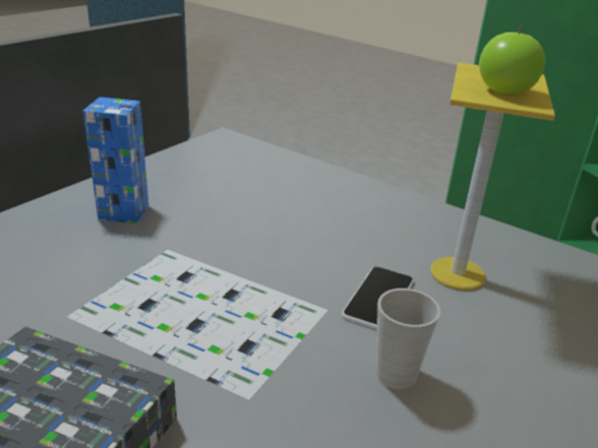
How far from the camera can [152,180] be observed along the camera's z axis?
4.052 feet

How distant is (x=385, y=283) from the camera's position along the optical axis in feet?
3.115

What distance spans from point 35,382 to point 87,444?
0.368 ft

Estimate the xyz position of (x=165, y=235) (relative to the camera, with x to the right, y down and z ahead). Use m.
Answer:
(-0.227, 0.020, 1.057)

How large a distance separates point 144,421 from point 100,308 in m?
0.280

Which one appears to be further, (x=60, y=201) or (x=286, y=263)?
(x=60, y=201)

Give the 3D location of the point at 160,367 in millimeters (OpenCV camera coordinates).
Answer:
(-175, 182, 777)

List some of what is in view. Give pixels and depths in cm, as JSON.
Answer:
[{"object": "cup", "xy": [402, 338], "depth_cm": 70.9}, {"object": "phone", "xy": [370, 294], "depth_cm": 92.4}, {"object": "box", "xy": [48, 428], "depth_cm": 60.9}]

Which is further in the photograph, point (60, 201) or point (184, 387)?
point (60, 201)

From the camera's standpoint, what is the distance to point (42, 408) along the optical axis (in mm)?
631

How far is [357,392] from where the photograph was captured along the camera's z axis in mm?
753

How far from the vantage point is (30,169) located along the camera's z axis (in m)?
1.262

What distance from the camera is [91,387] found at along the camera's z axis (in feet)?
2.163

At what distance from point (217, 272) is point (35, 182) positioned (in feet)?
1.768

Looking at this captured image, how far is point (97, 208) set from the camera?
1.077 metres

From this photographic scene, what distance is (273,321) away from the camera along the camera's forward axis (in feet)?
2.846

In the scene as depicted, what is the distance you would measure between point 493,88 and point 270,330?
1.455ft
